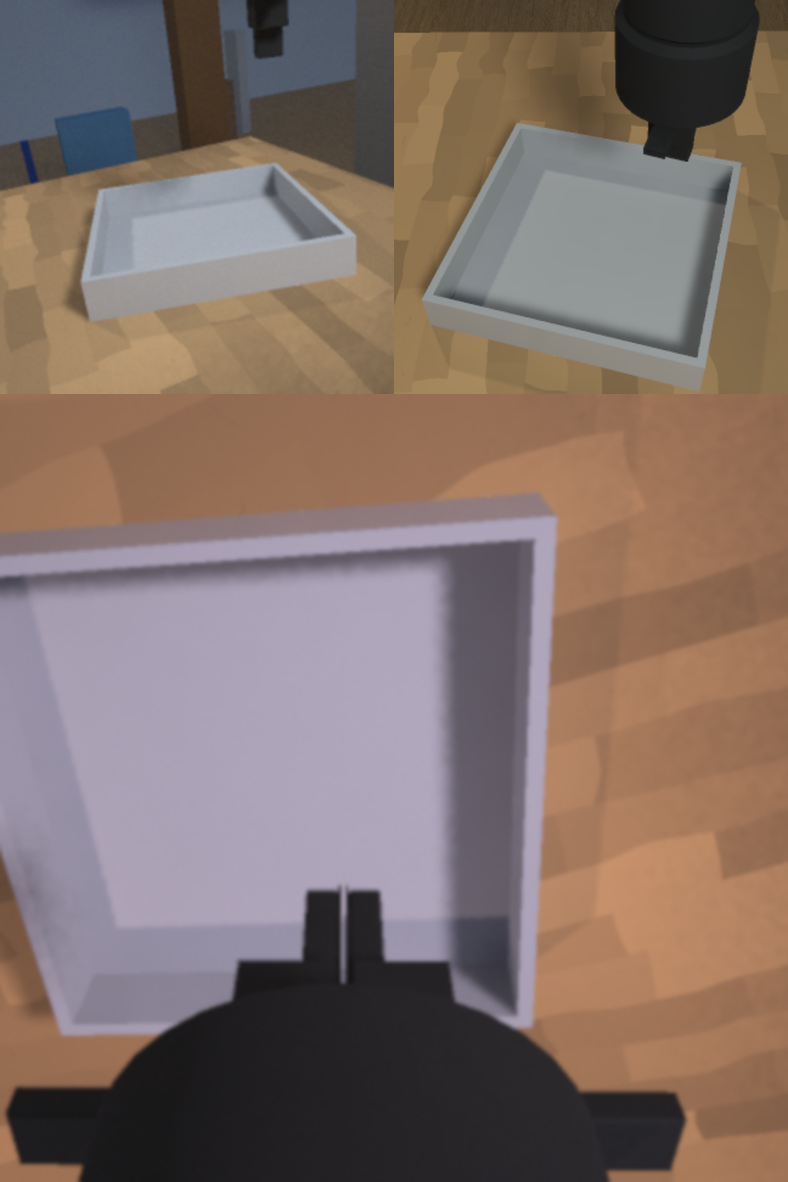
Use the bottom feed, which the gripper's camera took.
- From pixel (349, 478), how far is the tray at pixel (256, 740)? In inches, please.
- Approximately 4.4 inches.
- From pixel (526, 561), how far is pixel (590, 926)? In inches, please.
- Approximately 7.3 inches.
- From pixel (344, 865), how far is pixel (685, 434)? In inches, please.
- Approximately 8.5 inches.
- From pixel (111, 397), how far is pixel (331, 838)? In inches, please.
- Approximately 7.7 inches.
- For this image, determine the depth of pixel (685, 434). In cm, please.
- Approximately 30.1 centimetres.
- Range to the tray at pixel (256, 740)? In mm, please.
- Approximately 354 millimetres.
